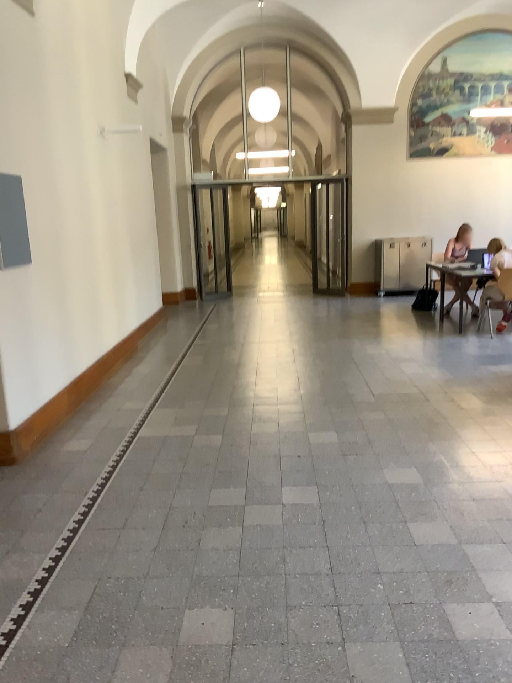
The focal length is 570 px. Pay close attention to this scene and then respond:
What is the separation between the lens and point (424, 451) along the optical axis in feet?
11.9

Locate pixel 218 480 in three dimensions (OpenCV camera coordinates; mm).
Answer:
(-214, 864, 3352)

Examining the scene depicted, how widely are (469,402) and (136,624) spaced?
3147 millimetres

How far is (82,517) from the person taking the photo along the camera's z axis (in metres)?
2.97

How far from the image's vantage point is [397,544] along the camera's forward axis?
8.59 ft

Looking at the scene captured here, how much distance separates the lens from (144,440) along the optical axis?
3.98 m

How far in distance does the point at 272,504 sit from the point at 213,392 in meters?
2.01

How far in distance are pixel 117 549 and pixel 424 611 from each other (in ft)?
4.57

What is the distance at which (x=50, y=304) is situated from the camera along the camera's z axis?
14.2 feet

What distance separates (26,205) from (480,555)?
3458 mm

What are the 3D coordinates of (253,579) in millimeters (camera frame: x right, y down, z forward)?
(-7, 1038, 2404)

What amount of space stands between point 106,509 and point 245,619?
1.17 m

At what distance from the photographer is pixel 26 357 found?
3.91 metres

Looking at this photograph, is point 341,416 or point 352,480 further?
point 341,416

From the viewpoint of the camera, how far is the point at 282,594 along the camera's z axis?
2.30m

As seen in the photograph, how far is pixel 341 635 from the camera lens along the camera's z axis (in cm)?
208

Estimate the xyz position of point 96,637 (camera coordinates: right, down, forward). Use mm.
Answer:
(-593, 1132, 2115)

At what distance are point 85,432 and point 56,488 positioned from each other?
897mm

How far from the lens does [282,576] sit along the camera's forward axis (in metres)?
2.41
